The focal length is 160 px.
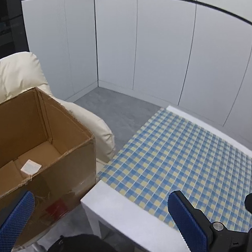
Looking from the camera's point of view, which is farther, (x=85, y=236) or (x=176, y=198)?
(x=85, y=236)

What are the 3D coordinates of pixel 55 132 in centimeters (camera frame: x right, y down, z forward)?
(-21.6, 1.8, 45.8)

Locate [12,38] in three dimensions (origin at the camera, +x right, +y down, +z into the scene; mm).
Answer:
(-659, -578, 695)

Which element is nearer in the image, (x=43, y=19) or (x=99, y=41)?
(x=43, y=19)

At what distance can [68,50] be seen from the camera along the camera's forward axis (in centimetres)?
117.7

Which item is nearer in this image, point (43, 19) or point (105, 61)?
point (43, 19)

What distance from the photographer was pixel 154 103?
5.075 feet

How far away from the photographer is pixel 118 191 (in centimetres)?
36.8

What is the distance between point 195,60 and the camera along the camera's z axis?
43.77 inches

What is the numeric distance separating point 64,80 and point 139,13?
879mm

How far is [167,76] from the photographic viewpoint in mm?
1316

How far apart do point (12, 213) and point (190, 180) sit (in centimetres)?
44.2

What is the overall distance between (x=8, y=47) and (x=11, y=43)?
2.9 cm

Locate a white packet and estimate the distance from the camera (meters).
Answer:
(31, 166), 0.371 meters

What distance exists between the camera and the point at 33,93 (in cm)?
39.6

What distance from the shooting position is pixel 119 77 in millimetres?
1571

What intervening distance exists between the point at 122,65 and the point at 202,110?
0.84 m

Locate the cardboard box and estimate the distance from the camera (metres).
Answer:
(18, 162), 0.428 metres

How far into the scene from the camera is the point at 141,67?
139.2 centimetres
